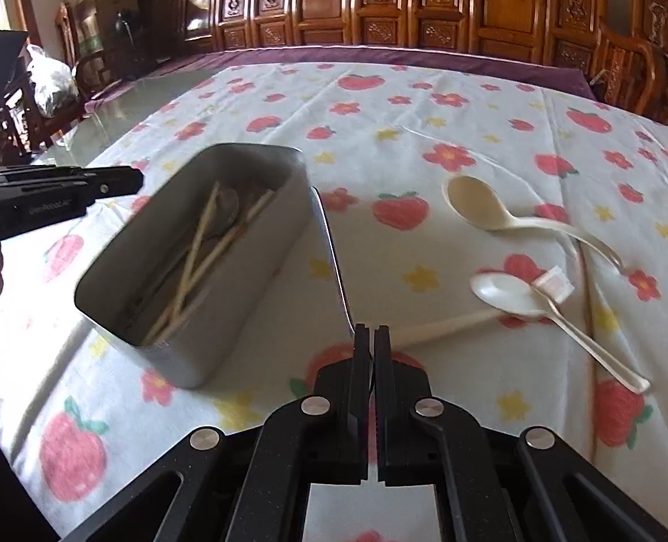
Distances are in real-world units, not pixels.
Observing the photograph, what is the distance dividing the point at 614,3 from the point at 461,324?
1321 millimetres

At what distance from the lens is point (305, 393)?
207 mm

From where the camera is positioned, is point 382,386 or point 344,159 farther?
point 344,159

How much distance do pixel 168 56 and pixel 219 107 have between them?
1.512m

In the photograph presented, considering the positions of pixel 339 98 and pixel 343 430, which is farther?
pixel 339 98

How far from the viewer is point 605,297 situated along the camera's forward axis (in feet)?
0.699

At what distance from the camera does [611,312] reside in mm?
204

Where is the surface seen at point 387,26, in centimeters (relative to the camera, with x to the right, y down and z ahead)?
(17.3, -88.6, 104.7)

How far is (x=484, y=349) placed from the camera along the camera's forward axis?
0.680ft

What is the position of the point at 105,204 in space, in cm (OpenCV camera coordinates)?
(-30.1, -8.1, 38.5)

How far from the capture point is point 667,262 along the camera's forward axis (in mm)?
219

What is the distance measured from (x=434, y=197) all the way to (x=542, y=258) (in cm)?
11.3

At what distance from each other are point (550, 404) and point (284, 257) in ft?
0.723

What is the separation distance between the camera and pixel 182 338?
0.601ft

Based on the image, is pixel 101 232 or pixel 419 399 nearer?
pixel 419 399

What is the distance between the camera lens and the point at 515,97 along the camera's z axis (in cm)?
45.7

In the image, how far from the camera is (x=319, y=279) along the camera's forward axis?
0.263 meters

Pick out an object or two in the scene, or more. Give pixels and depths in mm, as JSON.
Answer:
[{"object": "cream ladle spoon", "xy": [479, 201], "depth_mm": 274}, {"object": "purple cushion", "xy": [430, 55], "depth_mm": 942}, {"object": "white spoon", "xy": [505, 293], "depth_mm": 214}, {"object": "metal spoon", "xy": [336, 264], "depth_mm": 265}, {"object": "metal tray", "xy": [235, 316], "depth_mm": 231}, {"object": "metal fork", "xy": [554, 283], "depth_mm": 210}]
